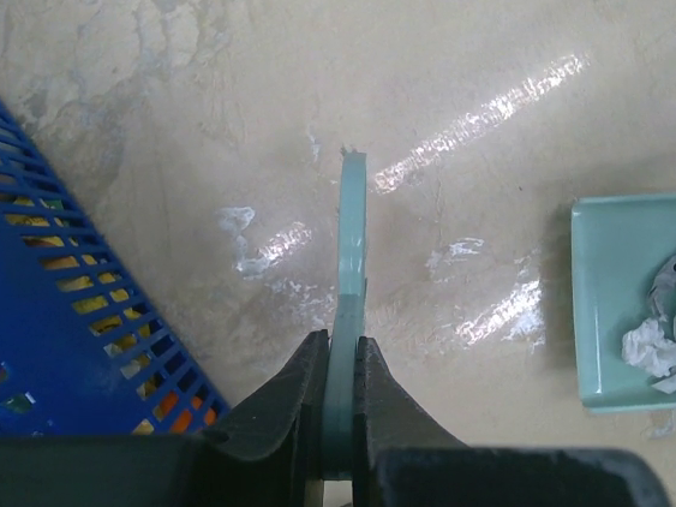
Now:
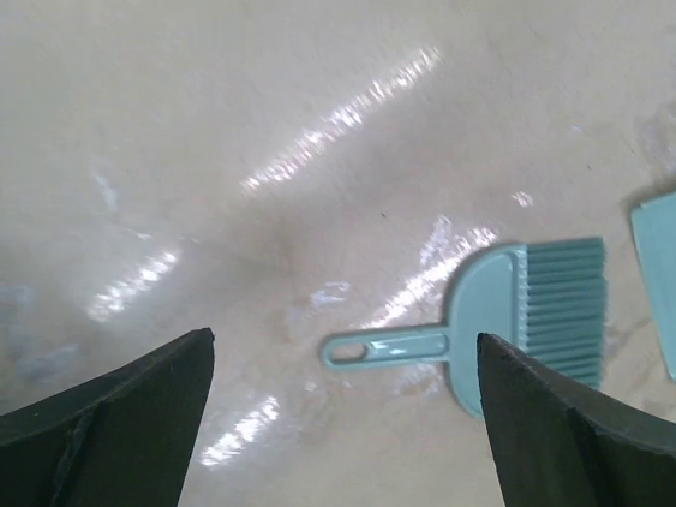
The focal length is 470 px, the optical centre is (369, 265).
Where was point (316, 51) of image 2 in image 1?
[484, 50]
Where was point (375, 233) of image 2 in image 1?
[511, 202]
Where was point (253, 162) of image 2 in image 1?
[422, 134]
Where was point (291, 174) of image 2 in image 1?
[450, 147]
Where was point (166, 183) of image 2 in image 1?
[356, 144]
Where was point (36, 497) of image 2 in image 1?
on the gripper
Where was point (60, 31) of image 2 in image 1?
[301, 29]
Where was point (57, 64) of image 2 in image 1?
[295, 51]
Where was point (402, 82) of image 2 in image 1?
[552, 79]
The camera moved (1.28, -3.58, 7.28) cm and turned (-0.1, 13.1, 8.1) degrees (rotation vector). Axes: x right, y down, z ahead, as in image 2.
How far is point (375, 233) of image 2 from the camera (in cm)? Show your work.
In image 1: (511, 202)
Lens distortion: small
Corrected for the turn = (511, 202) rotated by (0.1, -13.1, -8.1) degrees = (390, 192)
Parallax in y = 192 - 233 = -41 px
Pixels from centre = 192 - 265 = -73 px
Depth = (focal length × move down - pixels from centre × move ahead) / parallax = (470 × (-3.58) - (-73) × 7.28) / (-41) = (-1682.6 - (-531.44)) / (-41) = -1151.16 / (-41) = 28.1 cm
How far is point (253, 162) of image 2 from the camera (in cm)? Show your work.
In image 1: (422, 134)
Lens distortion: small
Corrected for the turn = (422, 134) rotated by (0.1, -13.1, -8.1) degrees = (295, 134)
Parallax in x = 295 - 253 = 42 px
Pixels from centre = 295 - 369 = -74 px
Depth = (focal length × move right - pixels from centre × move ahead) / parallax = (470 × 1.28 - (-74) × 7.28) / 42 = (601.6 - (-538.72)) / 42 = 1140.32 / 42 = 27.2 cm
